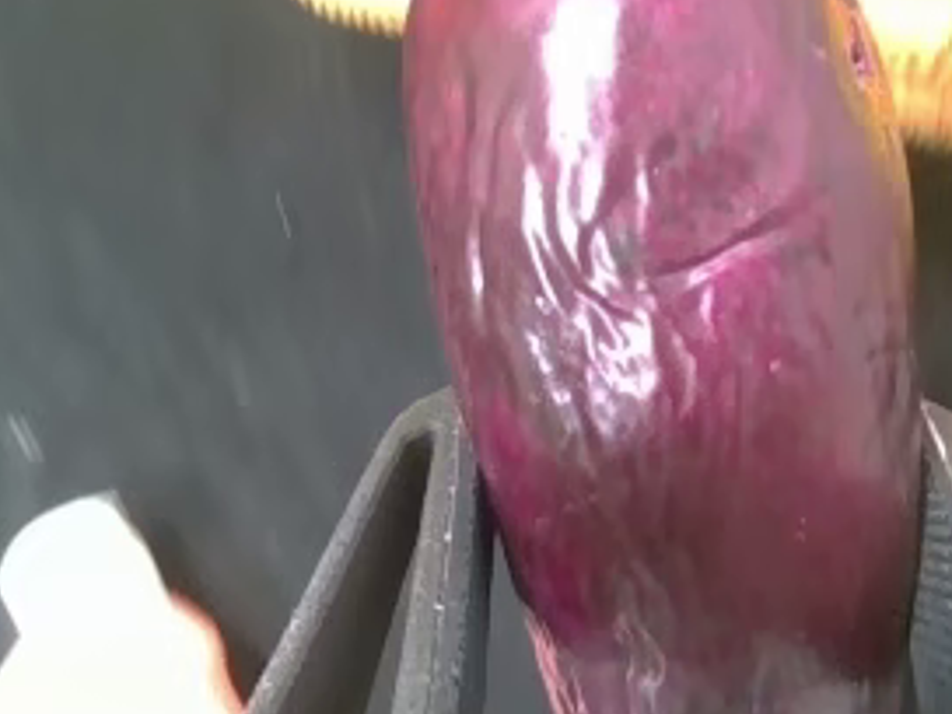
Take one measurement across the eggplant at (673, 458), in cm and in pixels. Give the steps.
Physical size ≈ 4.0 cm
Endpoints: (489, 489), (920, 417)
Apparent size = √((920 - 489)² + (489 - 417)²) = 437 px
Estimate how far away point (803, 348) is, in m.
0.092
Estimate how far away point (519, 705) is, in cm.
24.5
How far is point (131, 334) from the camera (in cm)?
24.0
